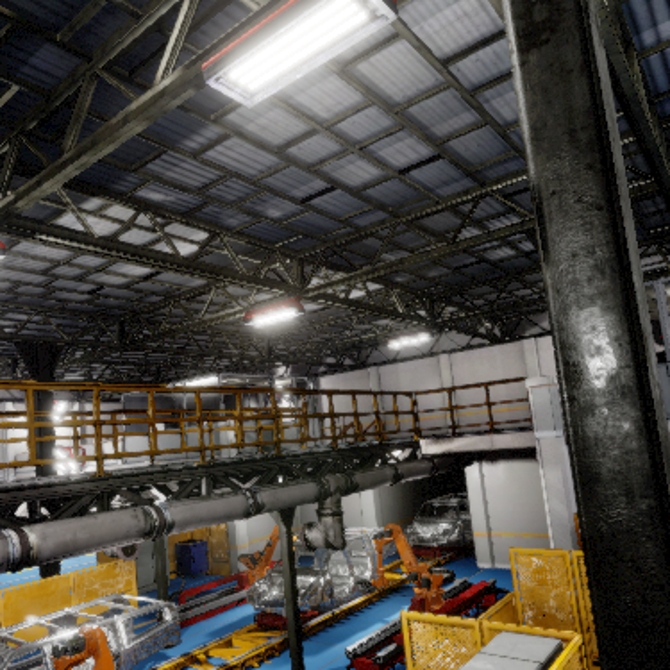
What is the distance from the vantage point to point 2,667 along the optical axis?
23.5 ft

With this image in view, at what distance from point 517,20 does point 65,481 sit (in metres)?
6.92

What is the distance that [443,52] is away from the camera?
7.85 meters

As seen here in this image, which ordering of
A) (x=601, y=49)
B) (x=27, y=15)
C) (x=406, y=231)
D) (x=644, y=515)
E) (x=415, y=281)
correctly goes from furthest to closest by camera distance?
(x=415, y=281) → (x=406, y=231) → (x=27, y=15) → (x=601, y=49) → (x=644, y=515)

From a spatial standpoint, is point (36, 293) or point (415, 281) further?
point (415, 281)

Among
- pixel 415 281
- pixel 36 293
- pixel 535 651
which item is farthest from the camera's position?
pixel 415 281

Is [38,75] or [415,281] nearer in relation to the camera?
[38,75]

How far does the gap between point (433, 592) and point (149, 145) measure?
35.8 feet

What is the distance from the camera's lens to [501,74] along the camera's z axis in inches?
335

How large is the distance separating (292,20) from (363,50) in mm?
3195

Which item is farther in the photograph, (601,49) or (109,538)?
(109,538)

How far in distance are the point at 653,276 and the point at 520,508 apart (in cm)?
757

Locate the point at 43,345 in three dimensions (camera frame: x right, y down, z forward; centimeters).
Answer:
(-860, 33, 1593)

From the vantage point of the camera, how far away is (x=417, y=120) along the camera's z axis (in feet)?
30.7

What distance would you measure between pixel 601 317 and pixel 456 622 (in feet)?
15.4

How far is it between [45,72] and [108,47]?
99cm

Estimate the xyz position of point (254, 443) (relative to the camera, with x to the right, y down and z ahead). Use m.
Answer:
(-1.54, 2.06, 10.45)

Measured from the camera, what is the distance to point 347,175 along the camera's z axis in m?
10.9

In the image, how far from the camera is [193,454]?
20.9 m

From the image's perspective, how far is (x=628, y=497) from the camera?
10.3ft

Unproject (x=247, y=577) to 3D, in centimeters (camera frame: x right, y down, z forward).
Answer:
(-259, 712, 1597)

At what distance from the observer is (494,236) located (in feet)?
38.8

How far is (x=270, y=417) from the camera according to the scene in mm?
10983
